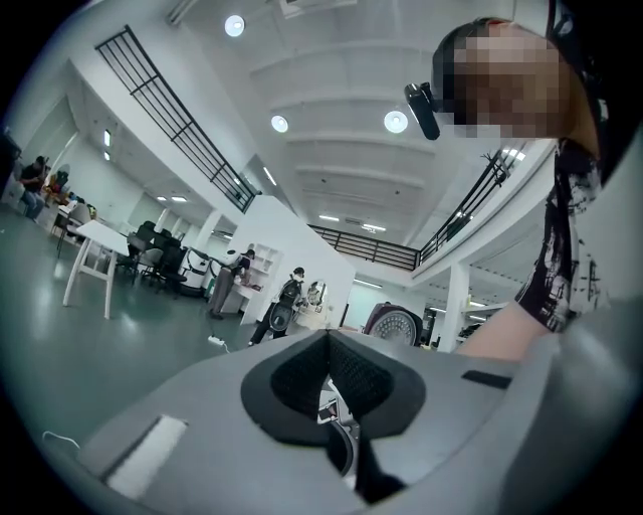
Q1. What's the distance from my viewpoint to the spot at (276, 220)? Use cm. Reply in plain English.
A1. The spot at (276, 220) has a depth from the camera of 417.0cm.

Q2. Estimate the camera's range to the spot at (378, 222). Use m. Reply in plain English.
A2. The spot at (378, 222) lies at roughly 7.893m from the camera.

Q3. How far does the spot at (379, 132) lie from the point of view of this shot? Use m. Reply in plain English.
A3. From the viewpoint of this photo, the spot at (379, 132) is 3.897m away.

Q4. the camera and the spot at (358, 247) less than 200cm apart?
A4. no

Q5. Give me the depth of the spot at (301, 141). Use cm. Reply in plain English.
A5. The camera is separated from the spot at (301, 141) by 510.6cm.

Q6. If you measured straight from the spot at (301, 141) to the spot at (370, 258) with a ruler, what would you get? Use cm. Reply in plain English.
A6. The real-world distance between the spot at (301, 141) and the spot at (370, 258) is approximately 520.2cm.

